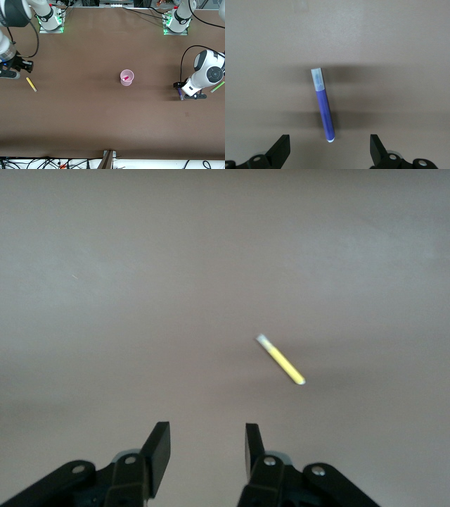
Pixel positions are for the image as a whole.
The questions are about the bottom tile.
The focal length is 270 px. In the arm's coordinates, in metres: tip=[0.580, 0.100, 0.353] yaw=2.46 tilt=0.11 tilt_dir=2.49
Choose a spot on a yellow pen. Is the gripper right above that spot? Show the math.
Yellow pen: at (281, 359)
Spot straight below the gripper: (198, 350)
Offset right in the image: about 0.162 m
Offset up in the image: about -0.023 m
Image right, in the arm's axes = (cos(yaw), sin(yaw)) = (cos(2.46), sin(2.46)) = (-0.777, 0.630)
Image up, in the arm's axes = (-sin(yaw), cos(yaw)) = (-0.630, -0.777)
Move = offset right * image right + offset up * image up = 0.162 * (-0.777, 0.630) + (-0.023) * (-0.630, -0.777) = (-0.111, 0.120) m
Goal = tip + move = (0.580, 0.100) + (-0.111, 0.120) = (0.469, 0.220) m
Length of the move = sqrt((-0.111)^2 + 0.120^2) = 0.163 m
Lined up (within 0.02 m)? 0.163 >= 0.02, so no
